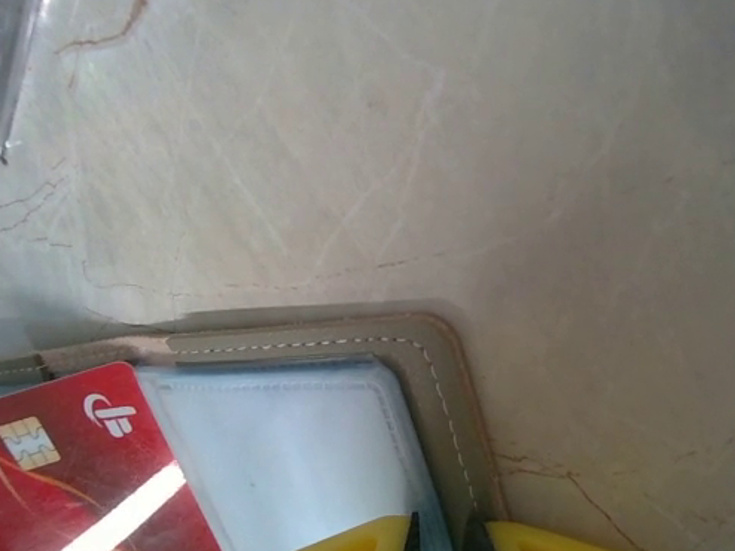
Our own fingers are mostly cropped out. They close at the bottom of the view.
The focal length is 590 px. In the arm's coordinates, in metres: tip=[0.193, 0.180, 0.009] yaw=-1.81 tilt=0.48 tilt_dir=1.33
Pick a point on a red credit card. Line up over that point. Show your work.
Red credit card: at (69, 487)
Spot straight below the gripper: (456, 536)
Gap right in the image ≈ -0.085 m
Gap up in the image ≈ -0.013 m (as if seen from straight overhead; perspective puts the point's pixel above the landing spot)
Image right, in the arm's axes = (cos(yaw), sin(yaw)) = (cos(-1.81), sin(-1.81)) = (-0.237, -0.972)
Image up, in the arm's axes = (-sin(yaw), cos(yaw)) = (0.972, -0.237)
Move = gap right * image right + gap up * image up = -0.085 * (-0.237, -0.972) + (-0.013) * (0.972, -0.237) = (0.008, 0.086) m
Target = tip + move = (0.193, 0.180) + (0.008, 0.086) = (0.201, 0.266) m
Distance to move = sqrt(0.008^2 + 0.086^2) = 0.086 m
Lined up before the move (within 0.02 m)? 0.086 >= 0.02, so no
